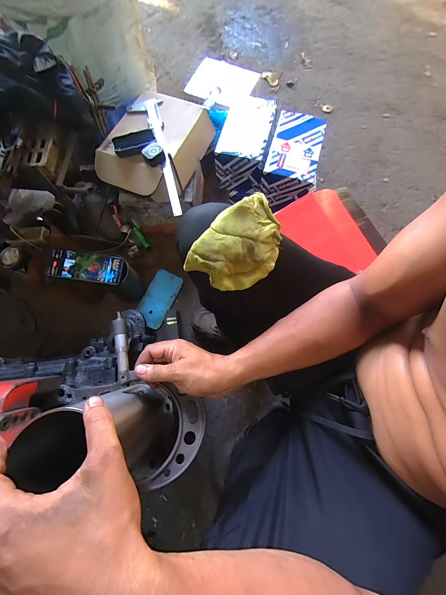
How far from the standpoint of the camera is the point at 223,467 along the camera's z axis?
0.582 meters

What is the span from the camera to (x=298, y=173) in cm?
56.4

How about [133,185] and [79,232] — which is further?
[79,232]

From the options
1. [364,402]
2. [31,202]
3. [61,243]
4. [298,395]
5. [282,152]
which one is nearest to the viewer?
[364,402]

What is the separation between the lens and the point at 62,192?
0.515 m

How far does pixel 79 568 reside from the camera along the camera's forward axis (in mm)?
133

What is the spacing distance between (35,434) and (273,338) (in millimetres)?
269

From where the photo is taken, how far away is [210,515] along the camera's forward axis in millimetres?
591

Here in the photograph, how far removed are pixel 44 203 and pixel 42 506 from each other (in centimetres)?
86.0

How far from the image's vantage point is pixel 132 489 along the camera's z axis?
0.550 ft

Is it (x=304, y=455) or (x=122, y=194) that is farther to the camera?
(x=122, y=194)

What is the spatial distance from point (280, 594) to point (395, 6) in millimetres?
2068

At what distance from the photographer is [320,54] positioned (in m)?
1.027

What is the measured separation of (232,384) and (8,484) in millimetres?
212

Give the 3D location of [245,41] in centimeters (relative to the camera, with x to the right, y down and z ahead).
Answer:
(10.7, -122.9, 108.7)

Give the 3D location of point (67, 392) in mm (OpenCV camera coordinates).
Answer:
(-259, 158, 376)

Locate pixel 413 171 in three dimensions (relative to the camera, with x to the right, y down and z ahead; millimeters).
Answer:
(720, -477, 856)

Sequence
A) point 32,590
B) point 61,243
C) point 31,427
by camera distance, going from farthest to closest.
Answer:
point 61,243, point 31,427, point 32,590

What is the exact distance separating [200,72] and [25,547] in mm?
1235

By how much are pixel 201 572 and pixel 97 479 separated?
3.99 inches

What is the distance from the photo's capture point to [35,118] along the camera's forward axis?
1.568 feet

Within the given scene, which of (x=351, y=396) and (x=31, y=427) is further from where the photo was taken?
(x=351, y=396)

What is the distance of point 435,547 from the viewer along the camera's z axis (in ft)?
0.926
